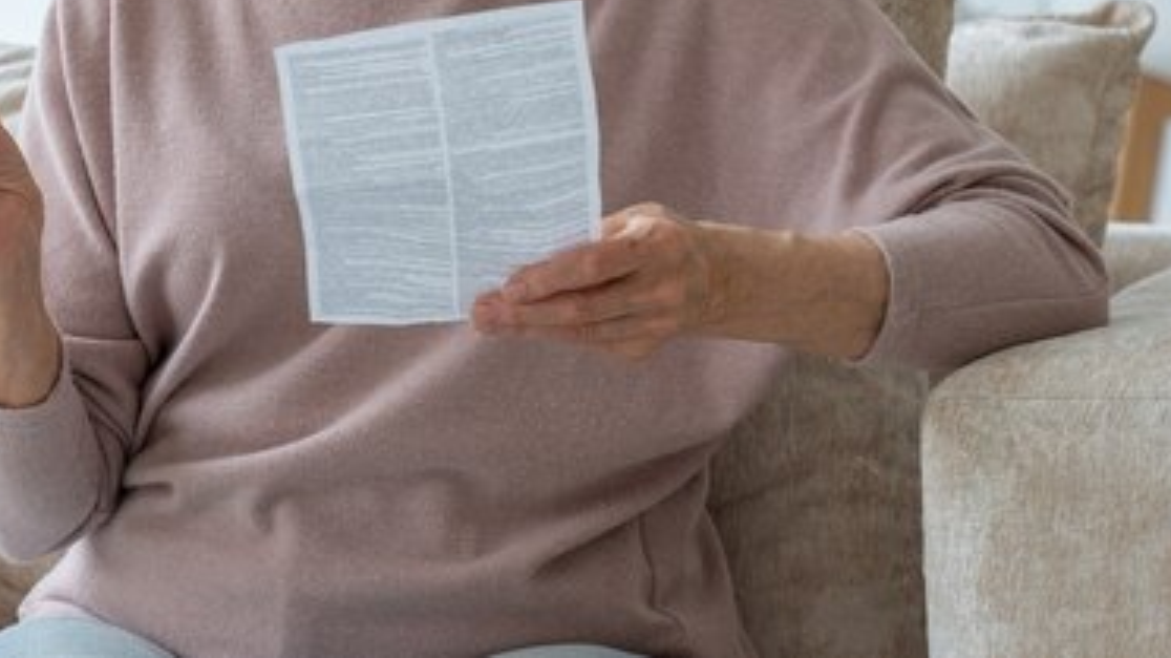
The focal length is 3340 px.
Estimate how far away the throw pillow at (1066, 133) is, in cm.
214.5
